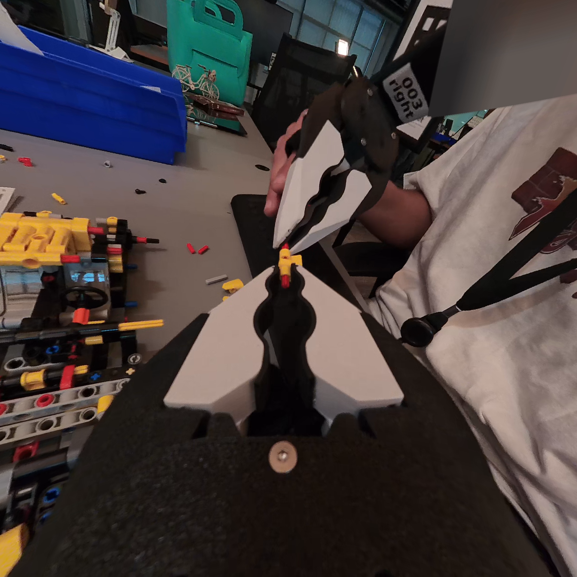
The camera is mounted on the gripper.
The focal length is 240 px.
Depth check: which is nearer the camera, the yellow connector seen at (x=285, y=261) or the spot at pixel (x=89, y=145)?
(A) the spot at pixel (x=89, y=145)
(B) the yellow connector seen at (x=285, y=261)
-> B
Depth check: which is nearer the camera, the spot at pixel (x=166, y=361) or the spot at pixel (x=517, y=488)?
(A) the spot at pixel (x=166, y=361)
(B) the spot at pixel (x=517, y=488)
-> A
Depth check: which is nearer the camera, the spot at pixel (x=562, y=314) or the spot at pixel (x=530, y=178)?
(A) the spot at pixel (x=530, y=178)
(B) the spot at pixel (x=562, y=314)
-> B
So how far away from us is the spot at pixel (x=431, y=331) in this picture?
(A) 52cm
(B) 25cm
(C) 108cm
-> B
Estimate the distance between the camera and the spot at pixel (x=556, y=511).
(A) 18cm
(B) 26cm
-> A
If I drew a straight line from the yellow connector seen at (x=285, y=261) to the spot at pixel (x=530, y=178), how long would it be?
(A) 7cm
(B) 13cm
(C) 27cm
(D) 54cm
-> C
